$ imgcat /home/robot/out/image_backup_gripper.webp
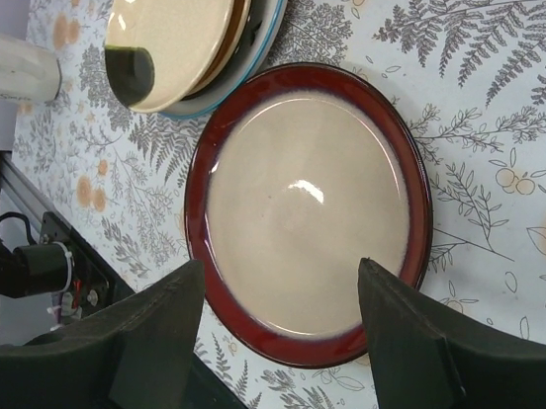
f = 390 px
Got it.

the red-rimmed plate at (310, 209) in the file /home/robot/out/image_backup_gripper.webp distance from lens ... 27.5 cm.
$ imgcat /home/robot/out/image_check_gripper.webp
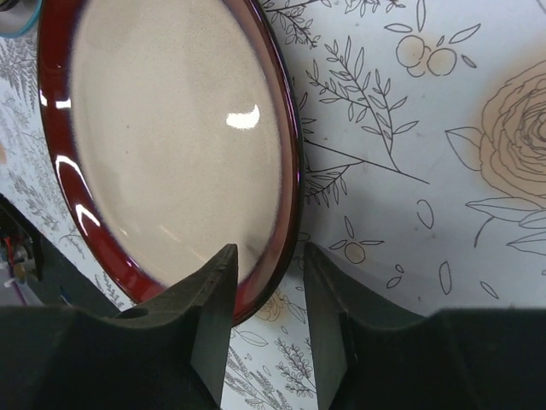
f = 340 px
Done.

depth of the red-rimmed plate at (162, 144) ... 17.8 cm.
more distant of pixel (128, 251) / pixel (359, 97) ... Pixel (128, 251).
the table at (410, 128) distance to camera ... 11.3 cm.
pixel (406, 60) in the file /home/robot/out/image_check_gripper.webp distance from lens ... 10.8 cm.
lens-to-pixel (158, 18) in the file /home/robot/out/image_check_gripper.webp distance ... 15.3 cm.
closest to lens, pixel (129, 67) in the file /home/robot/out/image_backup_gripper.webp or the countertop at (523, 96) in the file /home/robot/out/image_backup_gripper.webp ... The countertop at (523, 96) in the file /home/robot/out/image_backup_gripper.webp.
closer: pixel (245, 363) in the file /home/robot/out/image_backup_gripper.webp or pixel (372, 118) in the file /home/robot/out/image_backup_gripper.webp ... Pixel (372, 118) in the file /home/robot/out/image_backup_gripper.webp.
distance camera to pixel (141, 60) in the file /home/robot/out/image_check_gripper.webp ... 16.9 cm.
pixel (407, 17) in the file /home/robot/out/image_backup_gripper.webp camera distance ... 23.0 cm.
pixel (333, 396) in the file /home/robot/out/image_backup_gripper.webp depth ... 26.5 cm.
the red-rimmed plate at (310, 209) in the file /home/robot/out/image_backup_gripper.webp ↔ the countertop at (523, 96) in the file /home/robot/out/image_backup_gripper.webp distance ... 14.2 cm.
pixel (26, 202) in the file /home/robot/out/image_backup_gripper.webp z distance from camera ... 62.1 cm.
